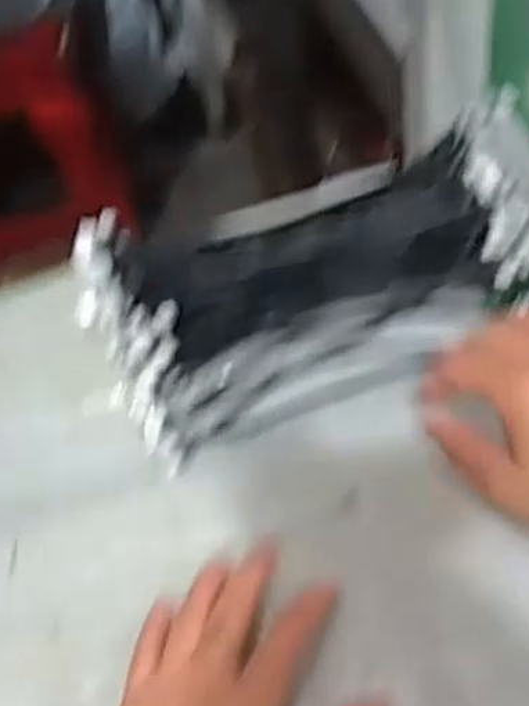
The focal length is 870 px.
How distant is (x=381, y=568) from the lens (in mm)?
406

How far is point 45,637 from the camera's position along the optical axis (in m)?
0.419

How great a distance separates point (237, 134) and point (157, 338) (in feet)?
5.251

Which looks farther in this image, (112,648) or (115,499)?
(115,499)

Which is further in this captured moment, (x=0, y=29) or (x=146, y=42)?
(x=146, y=42)

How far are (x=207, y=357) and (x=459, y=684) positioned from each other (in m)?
0.242

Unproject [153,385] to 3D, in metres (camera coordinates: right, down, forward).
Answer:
(-0.063, 0.020, 0.501)

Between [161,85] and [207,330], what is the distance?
5.489ft

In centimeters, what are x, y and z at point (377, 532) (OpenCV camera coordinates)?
(5.6, 9.0, 42.2)

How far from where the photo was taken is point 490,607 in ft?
1.256

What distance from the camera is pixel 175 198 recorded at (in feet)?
6.972

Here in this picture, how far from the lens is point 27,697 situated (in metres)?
0.399

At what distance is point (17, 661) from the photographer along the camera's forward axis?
1.352 ft

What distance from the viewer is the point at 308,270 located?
540 millimetres

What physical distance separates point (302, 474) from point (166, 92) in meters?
1.772

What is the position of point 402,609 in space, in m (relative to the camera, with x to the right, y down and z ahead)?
(0.065, 0.120, 0.391)

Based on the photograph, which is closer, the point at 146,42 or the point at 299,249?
the point at 299,249

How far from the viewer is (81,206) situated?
1.642 m

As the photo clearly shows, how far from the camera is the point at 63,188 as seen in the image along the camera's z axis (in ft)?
5.361

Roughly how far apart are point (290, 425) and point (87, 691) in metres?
0.178

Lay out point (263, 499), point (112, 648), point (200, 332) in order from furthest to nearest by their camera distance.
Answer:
point (200, 332) > point (263, 499) > point (112, 648)

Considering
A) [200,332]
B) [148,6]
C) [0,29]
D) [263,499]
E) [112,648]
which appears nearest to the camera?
[112,648]

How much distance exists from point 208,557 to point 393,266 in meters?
0.218
